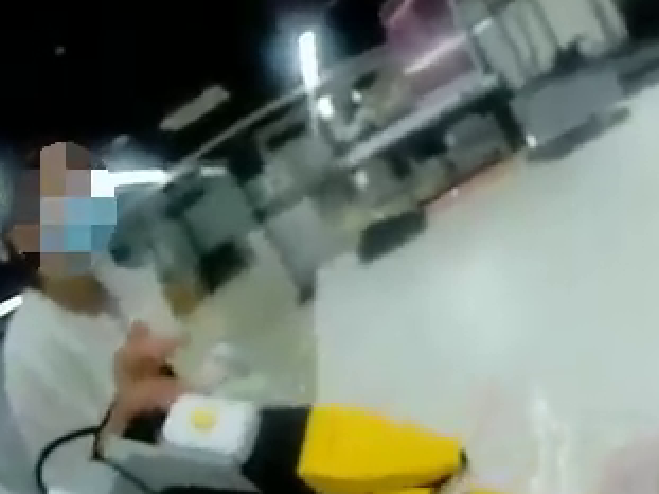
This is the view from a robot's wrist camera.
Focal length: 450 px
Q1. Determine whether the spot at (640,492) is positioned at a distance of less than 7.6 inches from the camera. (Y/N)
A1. Y.

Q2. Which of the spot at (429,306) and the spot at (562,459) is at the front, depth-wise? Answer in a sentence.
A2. Between the spot at (429,306) and the spot at (562,459), the lens is nearest to the spot at (562,459).

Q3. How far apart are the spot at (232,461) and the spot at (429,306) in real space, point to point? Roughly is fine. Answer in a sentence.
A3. Between the spot at (232,461) and the spot at (429,306), the distance is 9 inches.

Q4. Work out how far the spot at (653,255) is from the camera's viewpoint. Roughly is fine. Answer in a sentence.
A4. From the viewpoint of this photo, the spot at (653,255) is 8 inches away.

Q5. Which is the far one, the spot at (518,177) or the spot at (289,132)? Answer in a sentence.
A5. Between the spot at (518,177) and the spot at (289,132), the greater distance from the camera belongs to the spot at (289,132).

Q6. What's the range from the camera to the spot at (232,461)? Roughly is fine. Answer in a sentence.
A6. The spot at (232,461) is at a depth of 5 inches.

